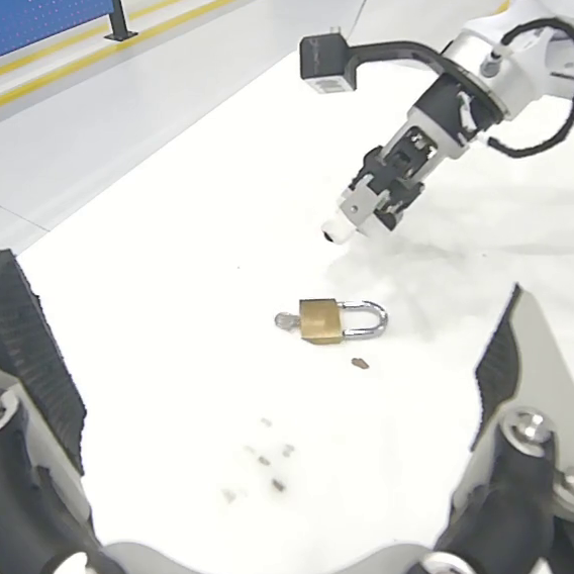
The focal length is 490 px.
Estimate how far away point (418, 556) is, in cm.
6.1
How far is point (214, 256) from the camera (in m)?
0.475
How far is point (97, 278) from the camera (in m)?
0.457
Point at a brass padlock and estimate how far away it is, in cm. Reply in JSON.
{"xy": [319, 321], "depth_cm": 39.9}
